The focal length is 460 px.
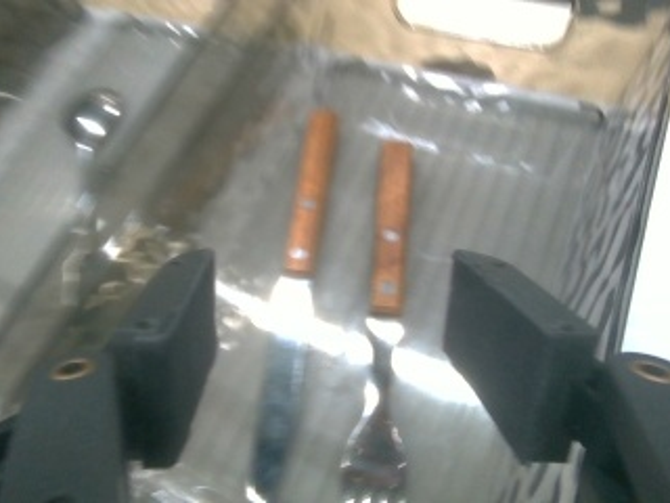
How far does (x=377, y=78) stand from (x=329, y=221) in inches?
4.04

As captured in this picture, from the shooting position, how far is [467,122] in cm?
26.2

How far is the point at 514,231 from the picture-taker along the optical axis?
0.23 metres

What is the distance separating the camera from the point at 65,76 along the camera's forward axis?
12.00 inches

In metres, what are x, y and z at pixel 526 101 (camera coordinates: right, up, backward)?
(0.106, 0.083, -0.264)

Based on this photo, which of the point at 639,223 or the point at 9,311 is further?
the point at 9,311

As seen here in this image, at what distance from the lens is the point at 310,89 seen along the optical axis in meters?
0.28

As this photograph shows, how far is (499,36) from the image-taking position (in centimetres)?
24.2

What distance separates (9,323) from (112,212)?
0.08 metres

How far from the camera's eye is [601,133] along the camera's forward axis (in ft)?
0.81

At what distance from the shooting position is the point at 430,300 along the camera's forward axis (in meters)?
0.22

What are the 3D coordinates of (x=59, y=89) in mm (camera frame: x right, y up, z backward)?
(-193, 114, -300)

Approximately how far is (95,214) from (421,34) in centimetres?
21.2

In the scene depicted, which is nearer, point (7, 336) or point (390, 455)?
point (390, 455)

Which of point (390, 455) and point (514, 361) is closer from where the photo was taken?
point (514, 361)

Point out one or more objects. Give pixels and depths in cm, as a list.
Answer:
- wooden-handled knife (313,193): 23.0 cm
- wooden-handled fork (390,225): 22.1 cm

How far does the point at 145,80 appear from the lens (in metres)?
0.30

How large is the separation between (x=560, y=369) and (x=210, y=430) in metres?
0.16
